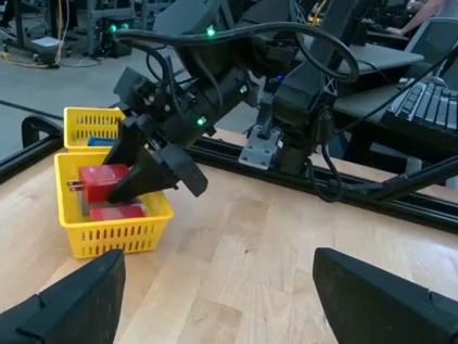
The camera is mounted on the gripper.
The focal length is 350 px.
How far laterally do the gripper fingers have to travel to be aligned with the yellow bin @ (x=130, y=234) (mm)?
It's 67 mm to the left.
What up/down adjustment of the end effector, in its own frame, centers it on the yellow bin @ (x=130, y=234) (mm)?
Shift 104 mm down.
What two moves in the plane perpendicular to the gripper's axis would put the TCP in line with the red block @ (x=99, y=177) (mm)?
Move 109 mm to the left and 58 mm down.
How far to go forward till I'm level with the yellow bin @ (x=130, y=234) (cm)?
About 23.2 cm along the axis.
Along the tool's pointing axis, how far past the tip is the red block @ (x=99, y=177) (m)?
0.287 m more.
